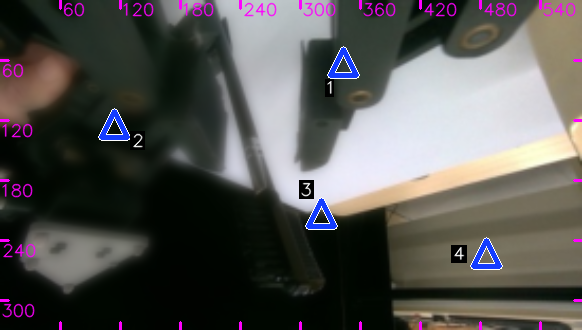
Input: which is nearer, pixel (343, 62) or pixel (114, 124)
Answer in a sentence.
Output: The closer one is pixel (343, 62).
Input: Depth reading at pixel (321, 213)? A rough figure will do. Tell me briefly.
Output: Approximately 1.5 m.
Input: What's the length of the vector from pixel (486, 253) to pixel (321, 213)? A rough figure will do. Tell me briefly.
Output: About 0.8 m apart.
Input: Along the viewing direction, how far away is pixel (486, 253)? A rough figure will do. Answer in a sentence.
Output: The camera is 1.3 m from pixel (486, 253).
